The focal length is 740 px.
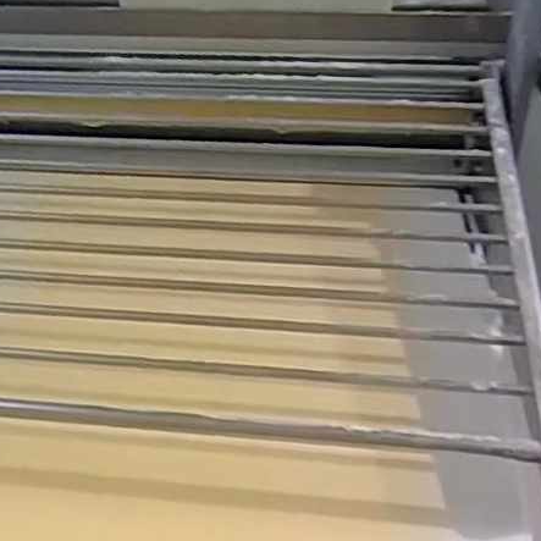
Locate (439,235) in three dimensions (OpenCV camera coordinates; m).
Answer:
(0.122, -0.027, 0.547)

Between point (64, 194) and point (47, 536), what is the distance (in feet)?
0.80

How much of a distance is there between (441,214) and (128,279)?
0.24 meters

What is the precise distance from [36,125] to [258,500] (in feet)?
1.19

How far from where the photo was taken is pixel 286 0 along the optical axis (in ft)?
2.07

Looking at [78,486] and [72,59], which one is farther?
[72,59]

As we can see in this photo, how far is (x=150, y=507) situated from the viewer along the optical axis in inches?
19.67

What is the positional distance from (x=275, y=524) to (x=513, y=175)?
0.999 feet

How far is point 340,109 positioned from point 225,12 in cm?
13.6

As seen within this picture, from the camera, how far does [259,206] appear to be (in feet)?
1.85

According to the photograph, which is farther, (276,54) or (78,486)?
(276,54)

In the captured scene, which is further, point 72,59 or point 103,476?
point 72,59

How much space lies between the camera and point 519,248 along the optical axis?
0.54 metres

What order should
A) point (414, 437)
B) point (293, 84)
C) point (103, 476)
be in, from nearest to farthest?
1. point (414, 437)
2. point (103, 476)
3. point (293, 84)

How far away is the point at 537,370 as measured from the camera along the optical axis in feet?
1.58

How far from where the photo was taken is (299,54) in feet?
2.21

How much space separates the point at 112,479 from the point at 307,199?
241 millimetres

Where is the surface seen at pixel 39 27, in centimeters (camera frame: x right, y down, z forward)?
(-22.0, -23.1, 66.7)

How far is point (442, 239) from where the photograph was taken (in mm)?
549

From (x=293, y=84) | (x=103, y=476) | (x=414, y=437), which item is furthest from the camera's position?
(x=293, y=84)

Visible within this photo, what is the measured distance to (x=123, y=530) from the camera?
1.603 feet

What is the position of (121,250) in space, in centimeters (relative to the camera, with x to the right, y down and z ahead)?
(-11.0, -1.5, 54.2)

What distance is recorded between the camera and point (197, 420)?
46.8 centimetres
